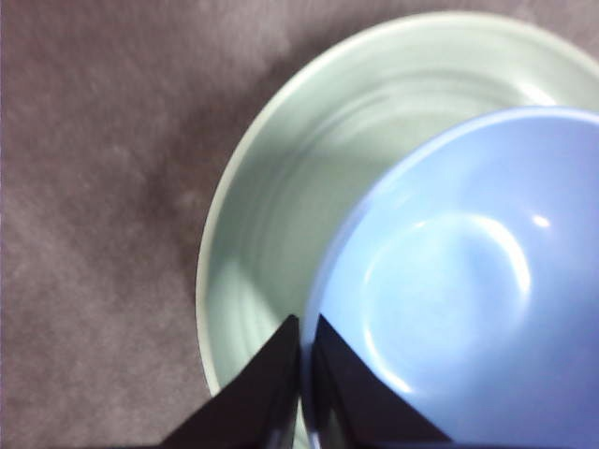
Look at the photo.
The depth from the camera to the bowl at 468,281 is 6.6 inches.
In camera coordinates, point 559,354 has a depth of 6.4 inches.
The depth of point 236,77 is 6.4 inches.
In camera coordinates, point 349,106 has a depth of 6.3 inches.
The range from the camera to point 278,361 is 3.6 inches.
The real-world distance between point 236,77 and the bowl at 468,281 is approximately 4.7 inches.
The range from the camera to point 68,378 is 6.0 inches.
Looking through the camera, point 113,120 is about 6.1 inches away.
